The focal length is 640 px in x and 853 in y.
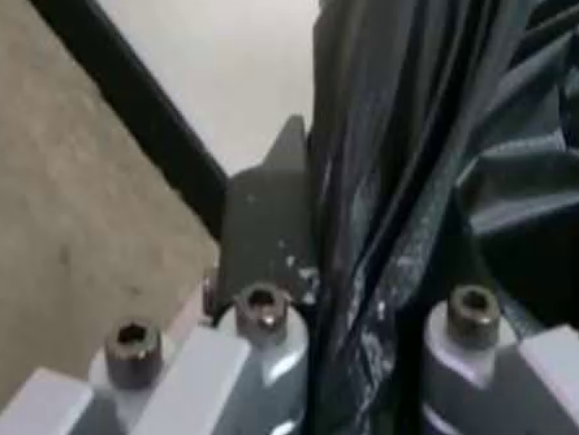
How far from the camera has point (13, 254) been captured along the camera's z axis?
1.655 feet

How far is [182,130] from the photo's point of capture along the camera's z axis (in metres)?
0.636

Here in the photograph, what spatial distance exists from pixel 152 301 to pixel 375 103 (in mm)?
509

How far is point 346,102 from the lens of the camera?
11.3 centimetres

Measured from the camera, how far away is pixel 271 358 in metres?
0.095

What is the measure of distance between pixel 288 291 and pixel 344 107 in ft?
0.089

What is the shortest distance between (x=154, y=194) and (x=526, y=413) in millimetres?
587

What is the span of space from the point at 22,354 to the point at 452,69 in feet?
1.472

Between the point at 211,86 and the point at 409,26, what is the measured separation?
0.511 meters

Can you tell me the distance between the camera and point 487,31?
11.4 cm

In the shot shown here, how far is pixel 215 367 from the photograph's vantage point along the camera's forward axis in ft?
0.275

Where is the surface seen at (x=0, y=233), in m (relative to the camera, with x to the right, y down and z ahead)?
(-0.231, 0.009, 0.503)

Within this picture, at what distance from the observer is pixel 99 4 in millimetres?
593

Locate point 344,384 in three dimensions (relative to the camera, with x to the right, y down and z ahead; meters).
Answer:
(0.008, 0.019, 0.099)

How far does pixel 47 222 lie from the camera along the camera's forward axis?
0.537 m

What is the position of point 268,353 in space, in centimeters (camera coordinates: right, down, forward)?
(-0.3, 1.5, 9.5)

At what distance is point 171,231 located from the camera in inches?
25.31
